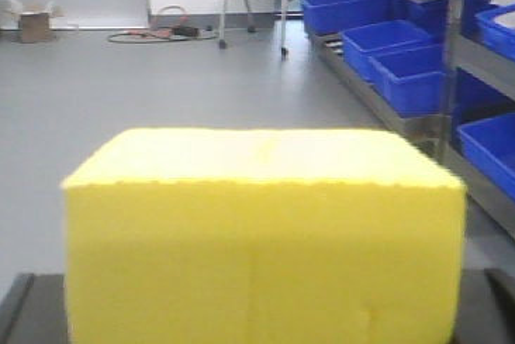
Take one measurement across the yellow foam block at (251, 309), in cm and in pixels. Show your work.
True size ≈ 4.8 cm
Edge pixels: (68, 309), (456, 309)
Size in pixels = 456 - 68 = 388 px
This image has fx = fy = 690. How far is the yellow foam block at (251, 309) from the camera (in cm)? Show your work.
Distance from the camera = focal length * true size / size in pixels = 690 * 4.8 / 388 = 8.5 cm
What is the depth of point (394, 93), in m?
2.571
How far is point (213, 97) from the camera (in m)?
3.500
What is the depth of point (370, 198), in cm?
8.0
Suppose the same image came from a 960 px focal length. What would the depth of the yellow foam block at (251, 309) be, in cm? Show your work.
Distance from the camera = focal length * true size / size in pixels = 960 * 4.8 / 388 = 11.9 cm
